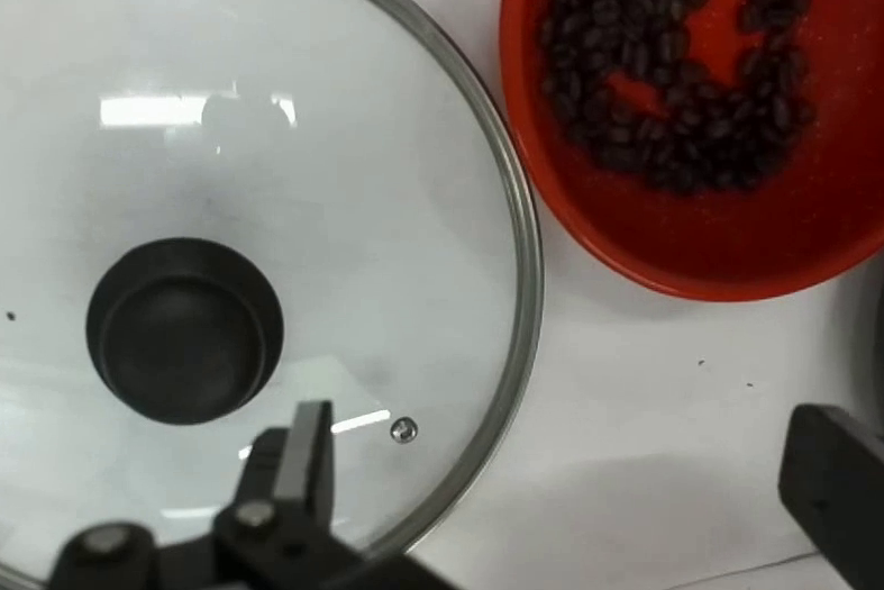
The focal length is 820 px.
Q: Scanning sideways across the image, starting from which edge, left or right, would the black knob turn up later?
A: right
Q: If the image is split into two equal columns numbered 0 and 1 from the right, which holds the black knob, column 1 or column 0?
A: column 1
